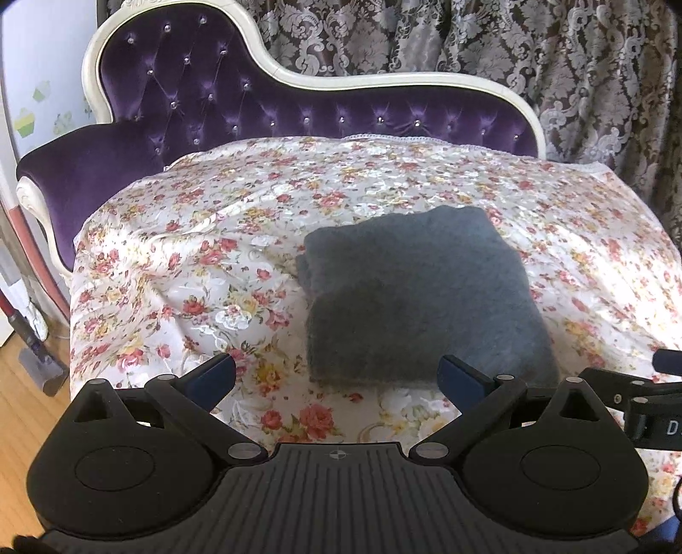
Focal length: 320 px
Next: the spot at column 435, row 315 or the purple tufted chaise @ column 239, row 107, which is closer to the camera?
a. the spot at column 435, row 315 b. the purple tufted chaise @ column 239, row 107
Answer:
a
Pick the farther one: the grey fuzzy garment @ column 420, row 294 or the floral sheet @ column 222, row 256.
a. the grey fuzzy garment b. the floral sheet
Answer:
b
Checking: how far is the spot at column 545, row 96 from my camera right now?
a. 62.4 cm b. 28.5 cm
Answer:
a
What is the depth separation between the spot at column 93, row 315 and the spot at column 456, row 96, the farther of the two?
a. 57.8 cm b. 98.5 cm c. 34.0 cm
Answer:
c
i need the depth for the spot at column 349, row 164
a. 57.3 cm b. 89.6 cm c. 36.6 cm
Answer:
a
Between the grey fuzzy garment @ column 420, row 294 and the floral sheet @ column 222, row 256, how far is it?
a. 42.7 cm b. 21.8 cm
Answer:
b
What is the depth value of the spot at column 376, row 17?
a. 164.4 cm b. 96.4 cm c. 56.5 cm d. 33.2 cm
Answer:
c
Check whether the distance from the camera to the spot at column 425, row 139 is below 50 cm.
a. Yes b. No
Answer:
b
